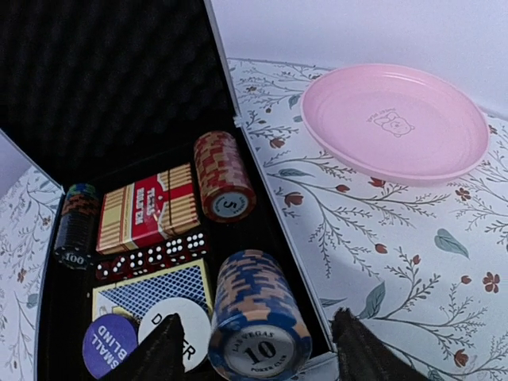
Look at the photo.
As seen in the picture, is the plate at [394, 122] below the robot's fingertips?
No.
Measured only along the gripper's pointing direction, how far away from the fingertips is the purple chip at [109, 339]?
2cm.
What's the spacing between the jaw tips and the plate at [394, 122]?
24cm.
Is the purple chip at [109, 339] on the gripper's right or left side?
Left.
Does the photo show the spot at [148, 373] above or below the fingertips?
Below.
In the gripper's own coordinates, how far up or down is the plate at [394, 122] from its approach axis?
4cm up.
